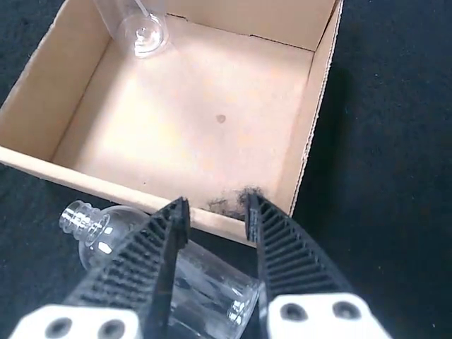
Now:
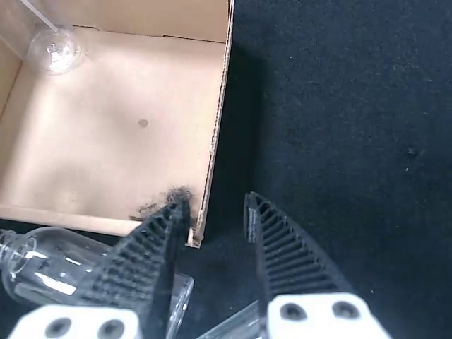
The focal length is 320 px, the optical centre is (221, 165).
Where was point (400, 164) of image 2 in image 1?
out of view
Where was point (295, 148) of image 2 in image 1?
[371, 168]
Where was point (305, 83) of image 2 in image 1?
[388, 104]
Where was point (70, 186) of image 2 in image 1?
[143, 169]
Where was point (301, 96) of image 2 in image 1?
[383, 116]
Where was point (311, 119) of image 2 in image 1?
[391, 141]
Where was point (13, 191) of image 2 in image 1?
[88, 165]
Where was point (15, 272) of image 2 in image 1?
[89, 244]
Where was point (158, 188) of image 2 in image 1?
[230, 185]
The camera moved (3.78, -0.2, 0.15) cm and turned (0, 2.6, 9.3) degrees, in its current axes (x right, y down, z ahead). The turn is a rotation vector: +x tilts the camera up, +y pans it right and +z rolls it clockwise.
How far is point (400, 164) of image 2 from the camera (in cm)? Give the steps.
Match in image 1: out of view, so can't triangulate
Depth by eye ≈ 20.6 cm
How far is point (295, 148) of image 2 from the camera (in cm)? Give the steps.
Match in image 1: (371, 168)
Lens distortion: small
Without the rotation = (371, 168) rotated by (0, -2.6, -9.3) degrees = (352, 145)
Disparity in x = 352 − 295 = 57 px
Pixels from centre = 352 − 221 = 131 px
Depth = (focal length × move right − pixels from centre × move ahead) ÷ disparity = (320 × 3.78 − 131 × 0.15) ÷ 57 = (1209.6 − 19.65) ÷ 57 = 1189.95 ÷ 57 = 20.9 cm
